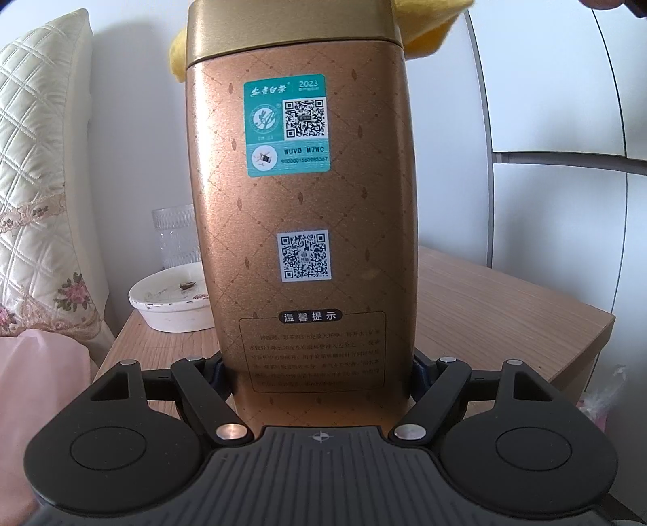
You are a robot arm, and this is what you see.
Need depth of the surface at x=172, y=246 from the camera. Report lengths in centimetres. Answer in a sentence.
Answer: The depth of the surface at x=172, y=246 is 37.7 cm.
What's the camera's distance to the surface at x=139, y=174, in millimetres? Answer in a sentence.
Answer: The surface at x=139, y=174 lies at roughly 343 mm from the camera.
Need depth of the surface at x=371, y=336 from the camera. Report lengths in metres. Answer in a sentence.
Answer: Measured from the camera, the surface at x=371, y=336 is 0.092 m away.
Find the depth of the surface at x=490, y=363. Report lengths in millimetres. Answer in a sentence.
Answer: The range from the camera to the surface at x=490, y=363 is 165 mm.
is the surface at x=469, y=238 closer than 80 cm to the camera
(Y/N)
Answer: Y
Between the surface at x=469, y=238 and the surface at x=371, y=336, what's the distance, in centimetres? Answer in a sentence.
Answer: A straight line from the surface at x=469, y=238 to the surface at x=371, y=336 would be 56.8 cm long.
